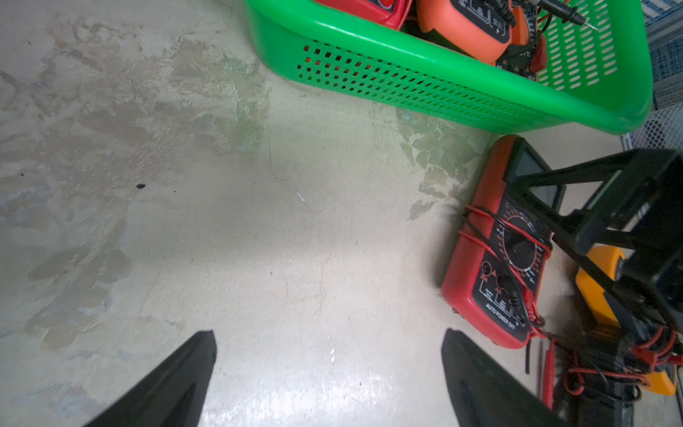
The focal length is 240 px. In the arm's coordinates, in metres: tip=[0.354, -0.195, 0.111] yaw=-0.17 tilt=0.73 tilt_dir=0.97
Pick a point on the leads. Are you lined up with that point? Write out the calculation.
Leads: pixel (494, 251)
Spot straight below the gripper: (288, 302)
Offset right in the image ≈ 0.170 m
Offset up in the image ≈ 0.035 m
Image right, in the arm's axes = (cos(yaw), sin(yaw)) = (cos(-0.17), sin(-0.17)) = (0.986, -0.169)
Image up, in the arm's axes = (-sin(yaw), cos(yaw)) = (0.169, 0.986)
Move = offset right × image right + offset up × image up = 0.170 × (0.986, -0.169) + 0.035 × (0.169, 0.986) = (0.174, 0.006) m
Goal = tip + move = (0.354, -0.195) + (0.174, 0.006) = (0.528, -0.189) m
Distance to move = √(0.174² + 0.006²) = 0.174 m
Lined up (within 0.02 m)? 0.174 ≥ 0.02, so no
